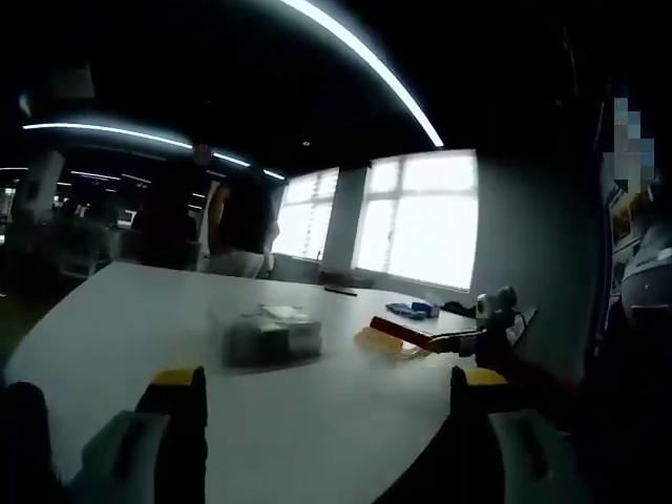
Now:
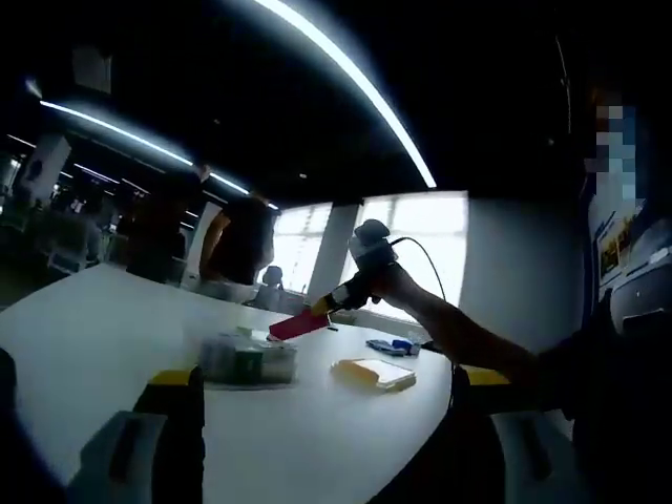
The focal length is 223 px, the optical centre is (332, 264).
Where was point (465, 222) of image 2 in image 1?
[475, 179]
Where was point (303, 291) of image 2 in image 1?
[319, 257]
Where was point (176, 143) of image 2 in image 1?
[171, 130]
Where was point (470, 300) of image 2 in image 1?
[485, 257]
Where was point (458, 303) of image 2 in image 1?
[473, 262]
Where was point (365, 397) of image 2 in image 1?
[391, 364]
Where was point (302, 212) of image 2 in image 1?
[309, 179]
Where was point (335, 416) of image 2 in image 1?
[363, 387]
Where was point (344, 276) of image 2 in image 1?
[359, 239]
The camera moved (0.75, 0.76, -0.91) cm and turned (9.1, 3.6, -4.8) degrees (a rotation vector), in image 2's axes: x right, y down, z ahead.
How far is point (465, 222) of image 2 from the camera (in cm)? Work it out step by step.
Same point in image 1: (475, 179)
Lens distortion: too large to triangulate
Depth by eye ~ 240.4 cm
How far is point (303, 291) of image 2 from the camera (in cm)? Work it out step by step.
Same point in image 1: (319, 257)
Lens distortion: small
With the camera's turn undone = (319, 257) rotated by (-9.1, -3.6, 4.8) degrees = (304, 291)
Shift in x = 304 - 303 = 1 px, too small to triangulate
Depth by eye ~ 386.8 cm
